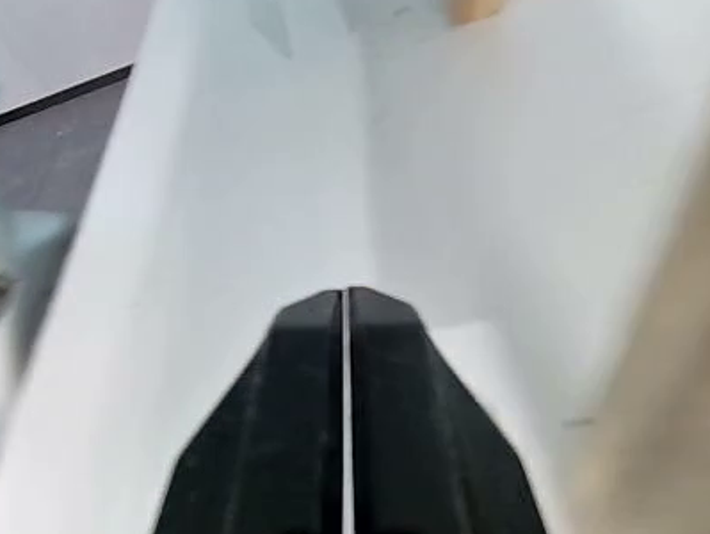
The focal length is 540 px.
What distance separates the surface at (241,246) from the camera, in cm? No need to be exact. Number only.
17
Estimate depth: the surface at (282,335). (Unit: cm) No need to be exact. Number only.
8
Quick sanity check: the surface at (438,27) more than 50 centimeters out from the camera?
no
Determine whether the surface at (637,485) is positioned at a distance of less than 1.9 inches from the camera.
no
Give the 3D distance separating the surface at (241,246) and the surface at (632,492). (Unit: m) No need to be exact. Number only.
0.12
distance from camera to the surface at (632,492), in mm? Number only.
95
